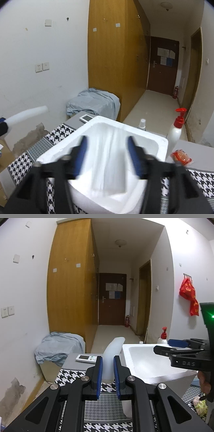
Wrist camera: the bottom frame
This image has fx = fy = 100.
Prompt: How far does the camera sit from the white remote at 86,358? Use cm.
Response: Roughly 48 cm.

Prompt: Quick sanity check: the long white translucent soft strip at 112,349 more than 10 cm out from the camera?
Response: yes

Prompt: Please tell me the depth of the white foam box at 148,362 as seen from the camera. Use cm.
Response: Maybe 31 cm.

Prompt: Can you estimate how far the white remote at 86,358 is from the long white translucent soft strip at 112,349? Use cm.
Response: ~38 cm

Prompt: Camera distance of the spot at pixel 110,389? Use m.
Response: 0.31 m from the camera.

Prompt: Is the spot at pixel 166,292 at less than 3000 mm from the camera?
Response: yes

